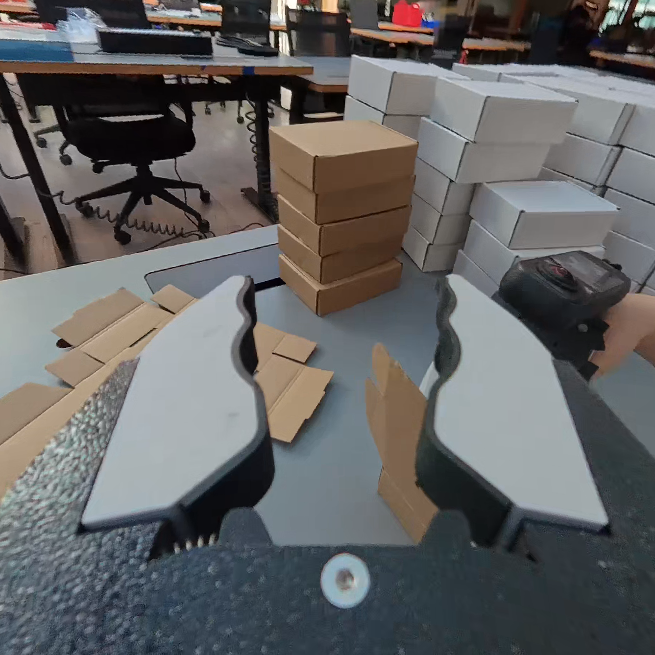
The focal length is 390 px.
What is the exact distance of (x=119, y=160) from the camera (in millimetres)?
1841

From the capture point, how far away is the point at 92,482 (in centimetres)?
6.7

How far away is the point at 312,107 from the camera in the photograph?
6.340ft

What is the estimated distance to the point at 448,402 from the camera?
78 mm

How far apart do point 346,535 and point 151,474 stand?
11.90 inches

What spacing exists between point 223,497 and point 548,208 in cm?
53.4

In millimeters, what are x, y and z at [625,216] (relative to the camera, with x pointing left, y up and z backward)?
(-434, 162, -540)

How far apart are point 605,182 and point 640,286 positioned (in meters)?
0.162

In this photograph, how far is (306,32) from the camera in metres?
2.281

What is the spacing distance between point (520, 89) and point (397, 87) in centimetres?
16.6

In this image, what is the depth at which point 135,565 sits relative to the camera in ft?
0.187

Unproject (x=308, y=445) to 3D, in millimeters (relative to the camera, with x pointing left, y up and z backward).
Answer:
(16, -113, -392)

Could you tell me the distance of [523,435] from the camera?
71 mm

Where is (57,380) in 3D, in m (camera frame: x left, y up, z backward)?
(0.281, -0.054, -0.435)

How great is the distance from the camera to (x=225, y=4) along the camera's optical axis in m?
3.102

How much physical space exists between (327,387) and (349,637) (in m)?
0.404

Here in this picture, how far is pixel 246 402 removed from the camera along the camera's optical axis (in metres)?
0.080

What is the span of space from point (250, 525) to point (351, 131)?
1.681 feet
